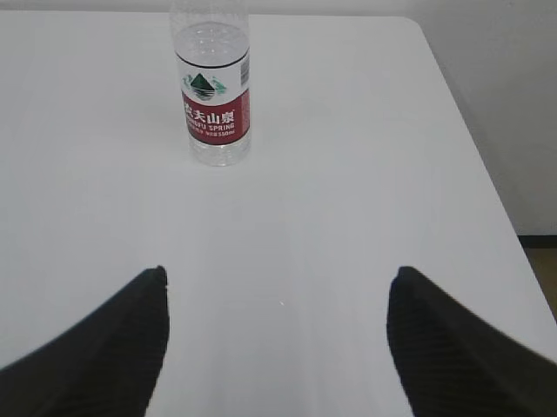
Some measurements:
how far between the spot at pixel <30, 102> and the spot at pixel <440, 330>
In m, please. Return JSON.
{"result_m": 0.50}
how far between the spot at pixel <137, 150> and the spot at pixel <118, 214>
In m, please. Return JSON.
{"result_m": 0.08}
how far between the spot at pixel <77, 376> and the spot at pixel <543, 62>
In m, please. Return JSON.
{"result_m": 0.81}
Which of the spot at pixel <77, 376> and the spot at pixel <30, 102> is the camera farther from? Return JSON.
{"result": "spot at pixel <30, 102>"}
